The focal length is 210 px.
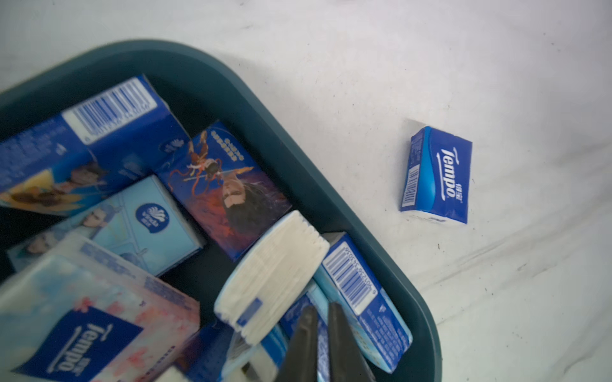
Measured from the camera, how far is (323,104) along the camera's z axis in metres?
0.187

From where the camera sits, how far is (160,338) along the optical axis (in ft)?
0.350

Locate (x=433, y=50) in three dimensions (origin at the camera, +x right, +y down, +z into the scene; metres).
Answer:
(0.124, -0.141, 0.228)

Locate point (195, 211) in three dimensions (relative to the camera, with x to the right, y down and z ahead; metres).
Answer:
(-0.071, 0.011, 0.126)

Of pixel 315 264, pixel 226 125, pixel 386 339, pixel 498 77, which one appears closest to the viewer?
pixel 315 264

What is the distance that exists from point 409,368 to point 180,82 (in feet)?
0.663

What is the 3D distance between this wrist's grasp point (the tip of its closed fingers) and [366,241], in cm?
4.2

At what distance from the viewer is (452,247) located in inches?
8.00

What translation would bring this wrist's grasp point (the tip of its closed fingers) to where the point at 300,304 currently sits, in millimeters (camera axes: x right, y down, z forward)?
(-9, 7, 21)

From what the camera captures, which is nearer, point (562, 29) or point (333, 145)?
point (333, 145)

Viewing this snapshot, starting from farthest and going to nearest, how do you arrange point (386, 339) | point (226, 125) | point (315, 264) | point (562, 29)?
point (562, 29)
point (226, 125)
point (386, 339)
point (315, 264)

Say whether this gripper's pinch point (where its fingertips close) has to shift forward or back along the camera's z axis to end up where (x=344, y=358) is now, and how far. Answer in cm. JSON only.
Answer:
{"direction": "back", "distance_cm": 3.9}

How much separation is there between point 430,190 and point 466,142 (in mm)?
57

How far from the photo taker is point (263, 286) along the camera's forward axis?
0.298 ft

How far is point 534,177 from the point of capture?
0.241 meters

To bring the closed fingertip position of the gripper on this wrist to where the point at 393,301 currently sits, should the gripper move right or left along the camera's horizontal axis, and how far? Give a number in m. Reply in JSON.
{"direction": "right", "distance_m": 0.046}

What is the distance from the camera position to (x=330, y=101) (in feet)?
0.622

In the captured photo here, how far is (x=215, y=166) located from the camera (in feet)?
0.429

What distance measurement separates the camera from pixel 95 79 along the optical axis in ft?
0.333

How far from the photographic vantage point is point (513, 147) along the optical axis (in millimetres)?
238

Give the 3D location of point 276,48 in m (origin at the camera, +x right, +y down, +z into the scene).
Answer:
(-0.034, -0.115, 0.184)

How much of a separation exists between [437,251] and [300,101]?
0.176 meters

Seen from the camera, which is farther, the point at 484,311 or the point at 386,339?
the point at 484,311

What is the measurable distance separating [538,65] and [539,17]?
0.230 feet

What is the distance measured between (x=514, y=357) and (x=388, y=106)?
0.257 m

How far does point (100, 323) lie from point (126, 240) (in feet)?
0.123

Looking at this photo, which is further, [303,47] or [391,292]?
[303,47]
